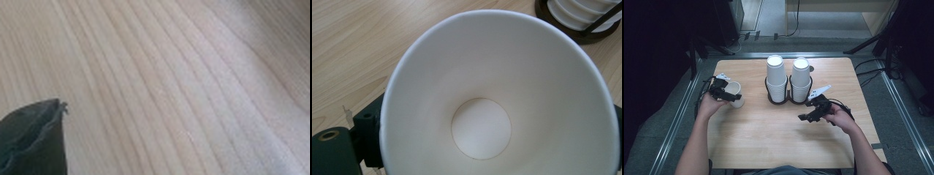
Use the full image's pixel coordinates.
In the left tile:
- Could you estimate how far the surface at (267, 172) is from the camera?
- around 6.1 inches
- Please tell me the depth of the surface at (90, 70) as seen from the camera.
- around 7.9 inches
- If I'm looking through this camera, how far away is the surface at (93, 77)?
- around 7.8 inches
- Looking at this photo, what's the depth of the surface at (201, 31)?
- around 7.6 inches
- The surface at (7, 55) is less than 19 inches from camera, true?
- yes
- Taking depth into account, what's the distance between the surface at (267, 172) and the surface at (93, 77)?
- around 3.7 inches
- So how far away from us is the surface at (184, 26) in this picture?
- around 7.8 inches
